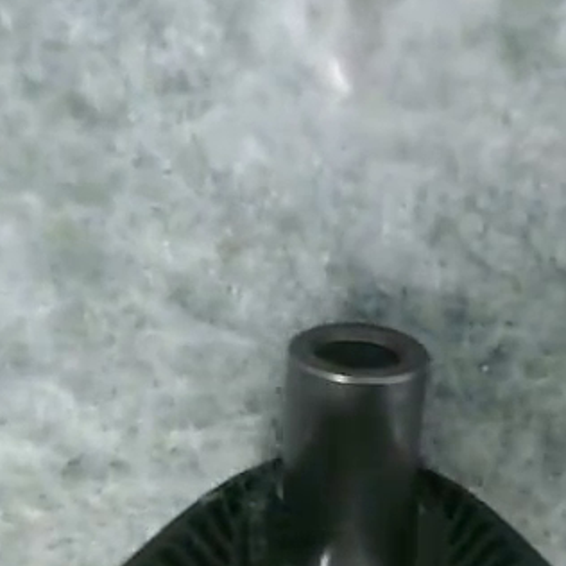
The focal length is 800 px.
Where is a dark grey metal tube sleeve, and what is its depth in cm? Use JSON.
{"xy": [357, 377], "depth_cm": 9.9}
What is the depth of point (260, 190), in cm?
11.2
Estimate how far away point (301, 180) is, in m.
0.112
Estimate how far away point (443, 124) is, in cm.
11.0
